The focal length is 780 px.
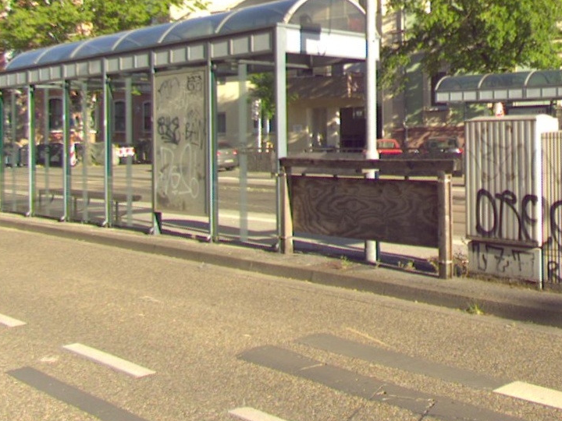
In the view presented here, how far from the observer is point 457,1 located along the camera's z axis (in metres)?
28.6

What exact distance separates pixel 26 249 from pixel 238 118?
12.4 feet

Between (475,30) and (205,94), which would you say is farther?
(475,30)

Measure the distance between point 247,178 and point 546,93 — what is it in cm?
1070

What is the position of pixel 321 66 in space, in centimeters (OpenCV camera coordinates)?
(57, -192, 1069)

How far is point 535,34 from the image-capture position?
26.2 m

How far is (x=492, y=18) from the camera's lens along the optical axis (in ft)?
85.9

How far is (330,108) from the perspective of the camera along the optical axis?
3959cm

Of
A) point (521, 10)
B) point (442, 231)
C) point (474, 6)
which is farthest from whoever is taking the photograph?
point (474, 6)

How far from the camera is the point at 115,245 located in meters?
11.0

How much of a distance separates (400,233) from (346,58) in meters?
2.88

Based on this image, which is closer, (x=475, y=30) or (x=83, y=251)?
(x=83, y=251)

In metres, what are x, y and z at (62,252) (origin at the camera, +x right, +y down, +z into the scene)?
(-2.71, 0.49, 10.83)

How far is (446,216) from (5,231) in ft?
28.2

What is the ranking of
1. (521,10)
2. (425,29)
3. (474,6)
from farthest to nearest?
(425,29)
(474,6)
(521,10)

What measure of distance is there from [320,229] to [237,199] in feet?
4.92

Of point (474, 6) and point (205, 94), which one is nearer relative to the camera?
point (205, 94)

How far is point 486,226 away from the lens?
6.73 meters

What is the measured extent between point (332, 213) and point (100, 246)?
4.05 meters

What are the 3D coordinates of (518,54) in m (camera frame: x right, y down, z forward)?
(9.24, -5.84, 28.97)

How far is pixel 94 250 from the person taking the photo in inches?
429

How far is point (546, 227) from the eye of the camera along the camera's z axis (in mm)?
6287

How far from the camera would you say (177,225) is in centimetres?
1275
